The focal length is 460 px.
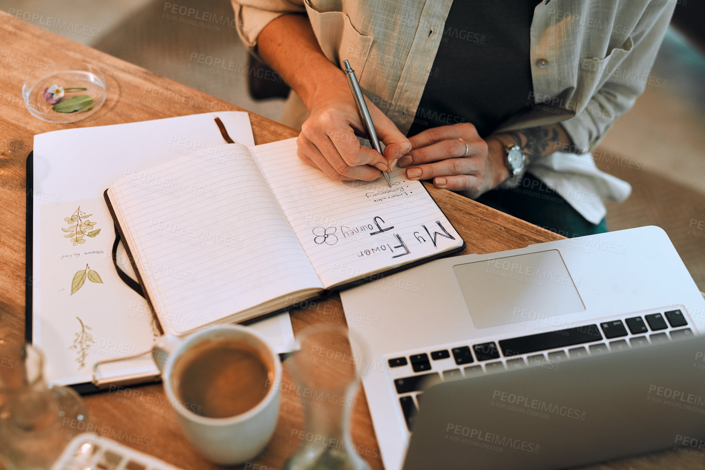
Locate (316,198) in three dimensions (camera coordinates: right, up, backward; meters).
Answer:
(-0.05, 0.05, -0.63)

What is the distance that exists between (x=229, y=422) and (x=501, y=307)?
13.6 inches

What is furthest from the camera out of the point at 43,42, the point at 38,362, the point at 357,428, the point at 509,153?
the point at 509,153

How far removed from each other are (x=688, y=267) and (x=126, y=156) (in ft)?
4.91

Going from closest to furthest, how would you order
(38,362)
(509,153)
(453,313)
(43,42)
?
(38,362) → (453,313) → (43,42) → (509,153)

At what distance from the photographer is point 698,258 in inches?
53.8

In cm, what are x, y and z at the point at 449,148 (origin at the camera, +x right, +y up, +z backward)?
(16, 14, -74)

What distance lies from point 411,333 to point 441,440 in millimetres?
145

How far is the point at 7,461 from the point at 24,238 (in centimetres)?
27

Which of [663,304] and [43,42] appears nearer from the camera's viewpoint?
[663,304]

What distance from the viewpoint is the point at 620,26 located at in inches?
32.0

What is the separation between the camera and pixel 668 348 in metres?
0.38

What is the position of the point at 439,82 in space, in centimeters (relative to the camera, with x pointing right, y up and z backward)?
(16, 28, -84)

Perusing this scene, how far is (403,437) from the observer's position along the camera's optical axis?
0.46m

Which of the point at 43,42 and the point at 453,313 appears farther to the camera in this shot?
the point at 43,42

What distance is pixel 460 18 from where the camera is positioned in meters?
0.78

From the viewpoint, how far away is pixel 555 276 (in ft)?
1.96

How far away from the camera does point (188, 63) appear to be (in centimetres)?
167

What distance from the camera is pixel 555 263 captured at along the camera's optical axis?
0.61 metres

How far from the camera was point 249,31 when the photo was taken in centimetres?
87

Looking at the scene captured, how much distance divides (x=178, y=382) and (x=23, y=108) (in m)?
0.56

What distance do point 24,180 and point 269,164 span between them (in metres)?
0.33

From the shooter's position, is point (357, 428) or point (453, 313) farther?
point (453, 313)
